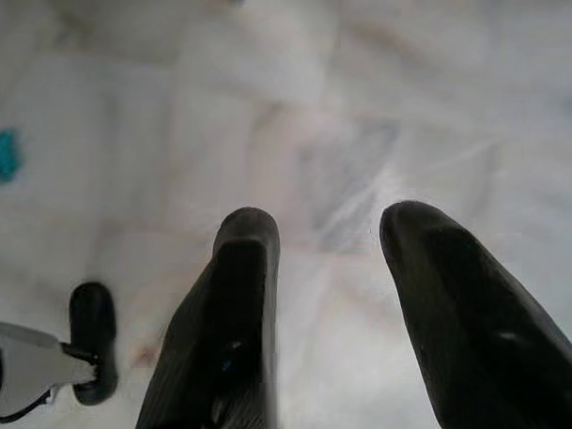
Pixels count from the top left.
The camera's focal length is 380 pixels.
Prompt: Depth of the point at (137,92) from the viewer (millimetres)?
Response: 790 mm

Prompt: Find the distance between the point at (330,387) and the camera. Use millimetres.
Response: 635 mm

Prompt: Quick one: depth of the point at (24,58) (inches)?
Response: 32.4 in

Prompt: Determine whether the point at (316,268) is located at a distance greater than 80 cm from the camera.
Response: no

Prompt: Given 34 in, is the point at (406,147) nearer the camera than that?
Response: yes

